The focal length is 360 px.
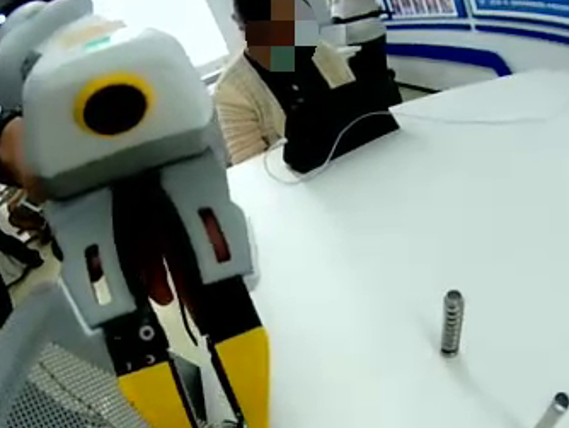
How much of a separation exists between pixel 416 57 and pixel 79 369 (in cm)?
373.4

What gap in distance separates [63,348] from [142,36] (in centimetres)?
23.0

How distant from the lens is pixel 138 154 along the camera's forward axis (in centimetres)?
13.4

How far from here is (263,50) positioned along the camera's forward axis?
89.5 centimetres

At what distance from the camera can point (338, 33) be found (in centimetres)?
223.1

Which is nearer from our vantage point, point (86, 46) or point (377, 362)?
point (86, 46)

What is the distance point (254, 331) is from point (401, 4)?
3705 millimetres

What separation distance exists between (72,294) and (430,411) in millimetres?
229

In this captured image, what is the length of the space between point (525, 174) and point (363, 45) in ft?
6.685

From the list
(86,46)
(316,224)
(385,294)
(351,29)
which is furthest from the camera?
(351,29)

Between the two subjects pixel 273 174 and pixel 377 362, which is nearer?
pixel 377 362

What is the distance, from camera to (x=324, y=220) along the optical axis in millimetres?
451

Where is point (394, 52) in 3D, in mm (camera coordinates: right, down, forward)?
(1219, -1781, 3490)

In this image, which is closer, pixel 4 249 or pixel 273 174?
pixel 273 174

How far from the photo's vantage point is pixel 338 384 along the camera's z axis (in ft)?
0.811

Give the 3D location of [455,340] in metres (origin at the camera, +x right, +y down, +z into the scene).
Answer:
(0.128, 0.084, 0.229)

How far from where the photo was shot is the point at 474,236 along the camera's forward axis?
1.130ft

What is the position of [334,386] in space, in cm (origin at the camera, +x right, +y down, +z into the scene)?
(4.1, 12.7, 24.6)

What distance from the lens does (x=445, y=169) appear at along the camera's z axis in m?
0.478

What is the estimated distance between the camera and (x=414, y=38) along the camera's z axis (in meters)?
3.048

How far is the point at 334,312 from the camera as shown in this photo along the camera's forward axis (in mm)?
313

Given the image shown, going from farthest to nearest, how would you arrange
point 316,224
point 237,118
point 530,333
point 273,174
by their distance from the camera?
point 237,118
point 273,174
point 316,224
point 530,333

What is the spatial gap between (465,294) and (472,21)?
9.446 feet
